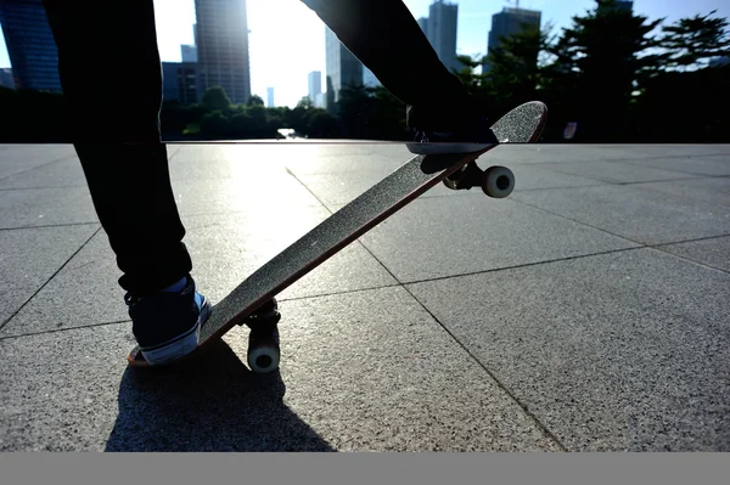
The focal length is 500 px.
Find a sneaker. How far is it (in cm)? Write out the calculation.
Position in the image: (454, 140)
Edge pixels: (406, 146), (493, 134)
Span in pixels = √((493 - 406)² + (146 - 134)²) = 88 px
Real span ≈ 15.3 cm
Depth = focal length × real span / span in pixels = 500 × 15.3 / 88 = 86.9 cm
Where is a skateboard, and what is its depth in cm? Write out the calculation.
Position in the image: (351, 229)
Edge pixels: (132, 364), (544, 105)
Span in pixels = √((544 - 132)² + (364 - 105)²) = 487 px
Real span ≈ 82.5 cm
Depth = focal length × real span / span in pixels = 500 × 82.5 / 487 = 84.7 cm
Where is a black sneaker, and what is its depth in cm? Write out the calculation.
Position in the image: (168, 322)
Edge pixels: (139, 344), (205, 297)
Span in pixels = √((205 - 139)² + (344 - 297)²) = 81 px
Real span ≈ 12.3 cm
Depth = focal length × real span / span in pixels = 500 × 12.3 / 81 = 75.9 cm
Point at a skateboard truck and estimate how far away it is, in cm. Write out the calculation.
Position in the image: (263, 337)
Edge pixels: (262, 372), (267, 302)
Span in pixels = √((267 - 262)² + (372 - 302)²) = 70 px
Real span ≈ 11.3 cm
Depth = focal length × real span / span in pixels = 500 × 11.3 / 70 = 80.7 cm
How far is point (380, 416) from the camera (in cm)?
71.6
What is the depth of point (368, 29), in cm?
79.9
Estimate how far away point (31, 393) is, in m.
0.756
